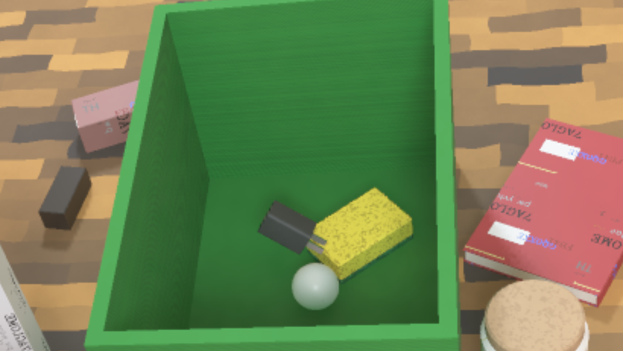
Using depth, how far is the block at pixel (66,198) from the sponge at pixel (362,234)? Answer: roughly 12.2 inches
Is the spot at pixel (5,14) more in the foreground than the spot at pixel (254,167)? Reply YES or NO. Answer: NO
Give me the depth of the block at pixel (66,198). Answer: roughly 48.6 inches
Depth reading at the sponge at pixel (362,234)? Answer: roughly 45.1 inches
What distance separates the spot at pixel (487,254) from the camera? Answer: roughly 44.5 inches
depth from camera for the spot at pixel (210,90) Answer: roughly 46.2 inches
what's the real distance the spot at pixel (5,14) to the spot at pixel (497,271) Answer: roughly 28.4 inches
